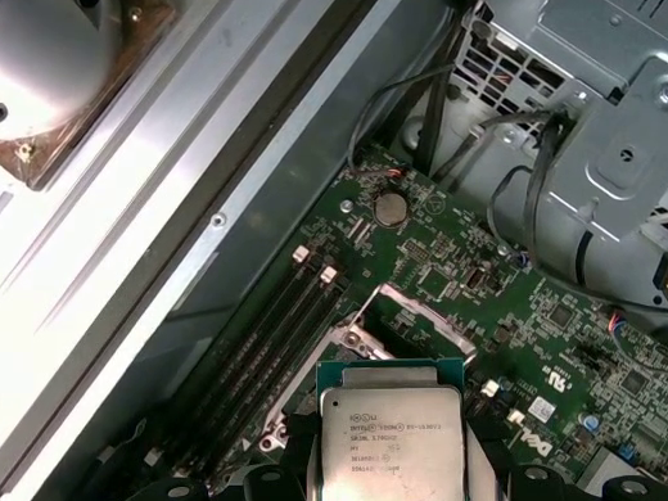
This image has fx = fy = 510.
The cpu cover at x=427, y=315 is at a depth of 12 in.
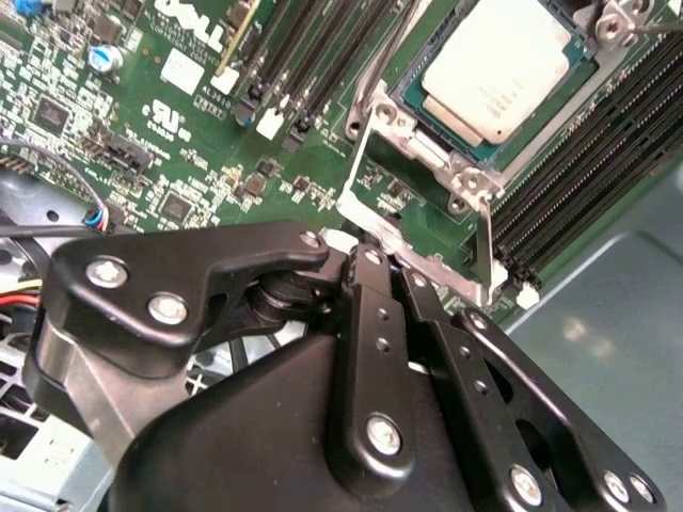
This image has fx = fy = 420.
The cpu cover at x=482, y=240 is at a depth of 7 in.
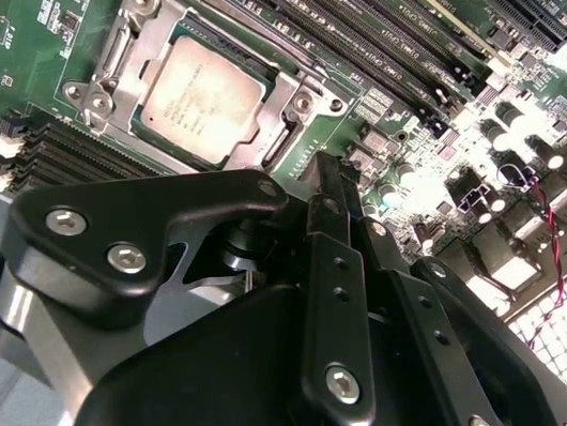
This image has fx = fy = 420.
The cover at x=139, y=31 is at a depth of 6 in.
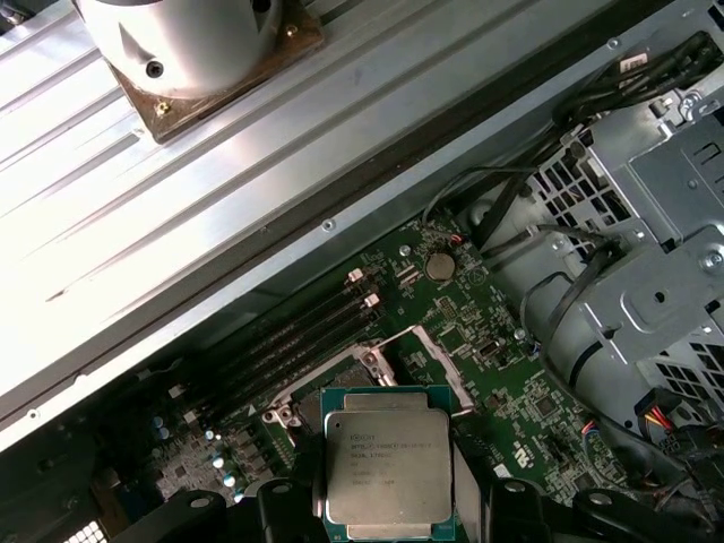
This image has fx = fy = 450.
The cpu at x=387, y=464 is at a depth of 6 in.
